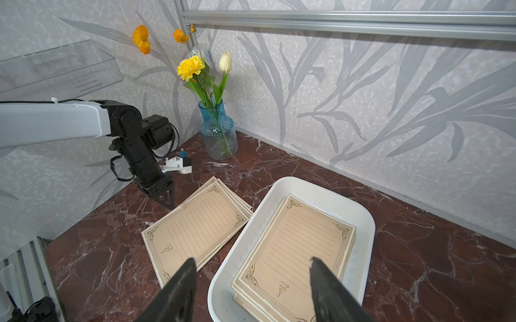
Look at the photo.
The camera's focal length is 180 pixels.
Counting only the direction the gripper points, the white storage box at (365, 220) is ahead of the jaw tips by 10 inches.
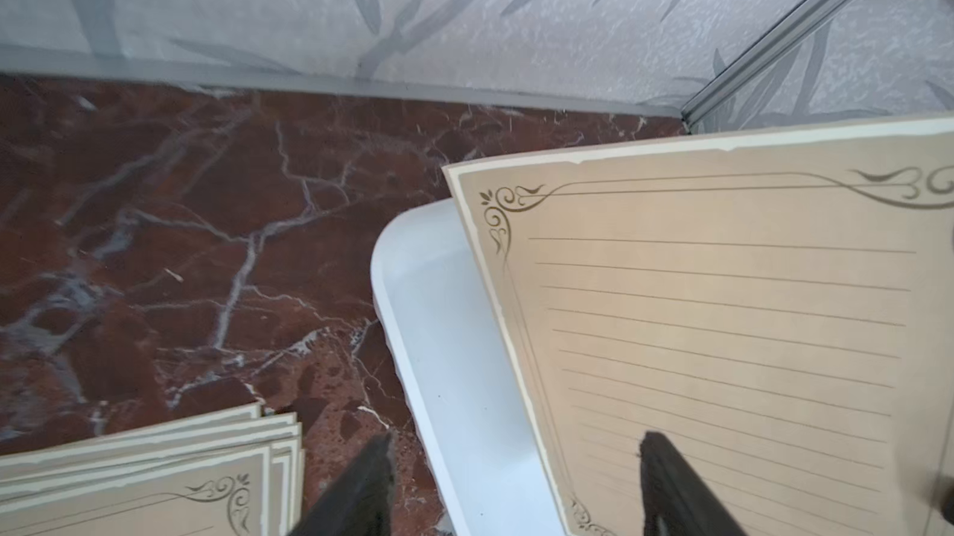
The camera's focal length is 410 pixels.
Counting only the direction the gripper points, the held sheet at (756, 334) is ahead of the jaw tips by 2 inches.
